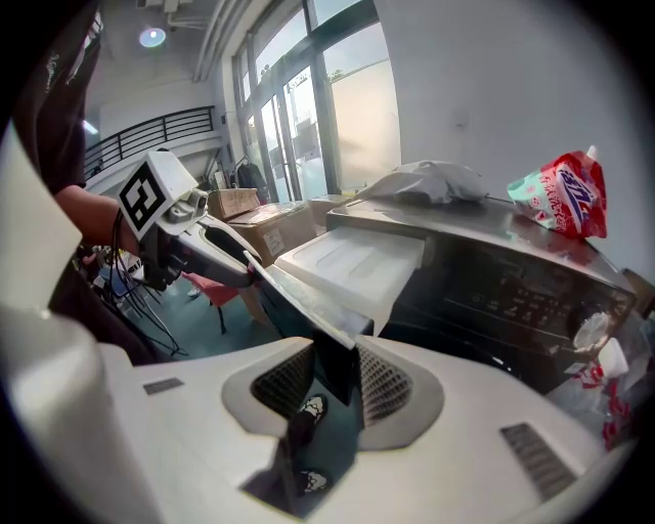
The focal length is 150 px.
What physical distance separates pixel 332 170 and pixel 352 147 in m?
0.356

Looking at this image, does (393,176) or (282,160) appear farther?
(282,160)

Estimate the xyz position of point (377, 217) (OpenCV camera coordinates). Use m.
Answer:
(0.070, -0.071, 0.244)

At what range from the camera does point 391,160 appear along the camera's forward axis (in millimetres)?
1213

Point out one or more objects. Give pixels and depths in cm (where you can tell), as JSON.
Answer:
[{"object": "grey cloth", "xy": [426, 181], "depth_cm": 28.5}, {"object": "red-white pouch", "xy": [557, 193]}]

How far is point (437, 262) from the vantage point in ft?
0.617

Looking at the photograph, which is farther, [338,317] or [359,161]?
[359,161]

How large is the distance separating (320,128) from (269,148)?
1.336m

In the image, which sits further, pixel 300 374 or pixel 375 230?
pixel 375 230

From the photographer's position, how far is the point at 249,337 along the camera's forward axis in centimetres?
97.8

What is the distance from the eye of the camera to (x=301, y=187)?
2.180 meters

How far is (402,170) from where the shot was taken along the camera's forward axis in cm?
33.3

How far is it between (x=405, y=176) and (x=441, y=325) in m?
0.321

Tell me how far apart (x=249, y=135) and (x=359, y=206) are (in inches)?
151.80

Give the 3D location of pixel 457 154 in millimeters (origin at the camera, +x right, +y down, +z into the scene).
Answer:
(704, -609, 632)

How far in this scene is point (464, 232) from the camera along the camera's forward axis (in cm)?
15.9

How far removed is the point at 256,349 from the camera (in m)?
0.072

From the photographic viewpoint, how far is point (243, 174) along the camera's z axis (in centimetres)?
226.5
